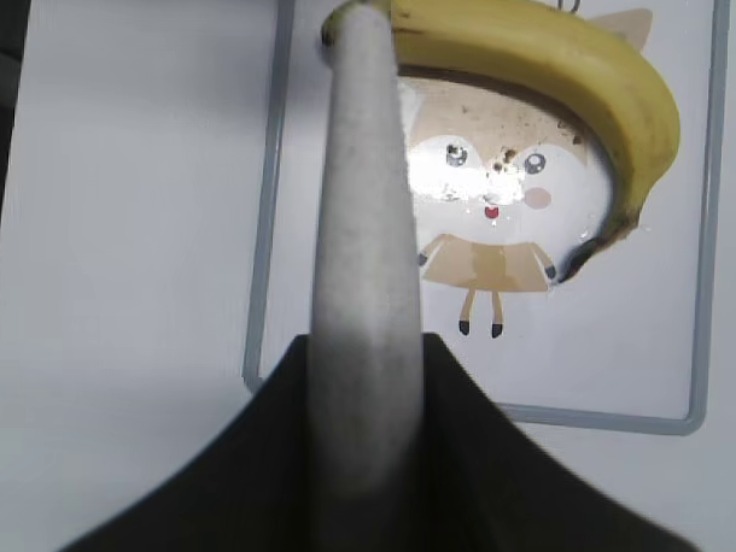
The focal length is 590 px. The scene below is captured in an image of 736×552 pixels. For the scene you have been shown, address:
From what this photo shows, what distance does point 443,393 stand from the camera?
9.3 cm

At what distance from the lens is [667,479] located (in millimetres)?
292

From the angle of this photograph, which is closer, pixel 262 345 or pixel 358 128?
pixel 358 128

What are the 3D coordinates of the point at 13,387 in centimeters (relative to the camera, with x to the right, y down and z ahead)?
(-17.4, 5.5, 29.7)

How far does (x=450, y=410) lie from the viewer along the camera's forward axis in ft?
0.29

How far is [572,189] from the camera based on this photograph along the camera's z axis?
0.29 meters

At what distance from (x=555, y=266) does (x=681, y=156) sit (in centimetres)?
8.2

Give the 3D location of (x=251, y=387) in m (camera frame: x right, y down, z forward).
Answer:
(-0.057, 0.054, 0.291)

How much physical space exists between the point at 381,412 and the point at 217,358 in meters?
0.22

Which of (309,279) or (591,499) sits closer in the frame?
(591,499)

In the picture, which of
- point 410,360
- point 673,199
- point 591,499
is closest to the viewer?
point 591,499

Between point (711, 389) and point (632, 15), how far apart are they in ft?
0.61

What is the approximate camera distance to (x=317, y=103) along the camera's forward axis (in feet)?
0.95

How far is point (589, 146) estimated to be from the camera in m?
0.29

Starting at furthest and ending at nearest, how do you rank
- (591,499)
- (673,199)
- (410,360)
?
(673,199)
(410,360)
(591,499)

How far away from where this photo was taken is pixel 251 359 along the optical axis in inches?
11.43

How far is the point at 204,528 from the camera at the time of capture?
62mm

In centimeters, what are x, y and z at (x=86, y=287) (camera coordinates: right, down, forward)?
(-13.9, 0.6, 29.6)

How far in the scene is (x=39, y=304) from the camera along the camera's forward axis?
0.30 m

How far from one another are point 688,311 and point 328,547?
10.15 inches

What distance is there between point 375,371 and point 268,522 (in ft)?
0.10

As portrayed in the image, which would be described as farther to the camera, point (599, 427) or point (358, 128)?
point (599, 427)

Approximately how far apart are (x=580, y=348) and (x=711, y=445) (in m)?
0.08
